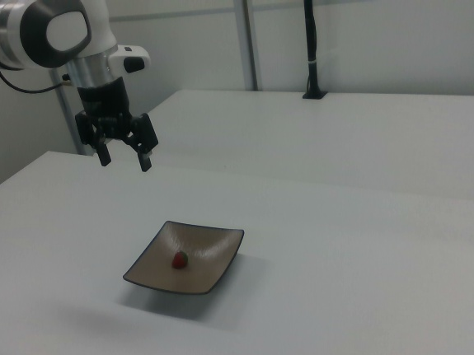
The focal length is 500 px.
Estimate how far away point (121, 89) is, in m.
0.81
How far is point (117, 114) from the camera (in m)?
0.82
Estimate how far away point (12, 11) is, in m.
0.65
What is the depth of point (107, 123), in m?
0.84
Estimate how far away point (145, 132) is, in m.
0.82
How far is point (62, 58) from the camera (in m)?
0.69
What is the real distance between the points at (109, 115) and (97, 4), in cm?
16.9
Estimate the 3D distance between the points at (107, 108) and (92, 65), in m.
0.07
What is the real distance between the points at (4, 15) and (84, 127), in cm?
25.4
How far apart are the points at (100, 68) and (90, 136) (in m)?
0.18
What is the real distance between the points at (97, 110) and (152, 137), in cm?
10.0
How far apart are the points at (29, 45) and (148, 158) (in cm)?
28.1
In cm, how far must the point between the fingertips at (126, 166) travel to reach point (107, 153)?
4.8
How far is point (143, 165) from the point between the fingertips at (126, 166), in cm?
5.2
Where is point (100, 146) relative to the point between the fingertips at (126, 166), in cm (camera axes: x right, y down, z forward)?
-4.7, -3.7, -0.2
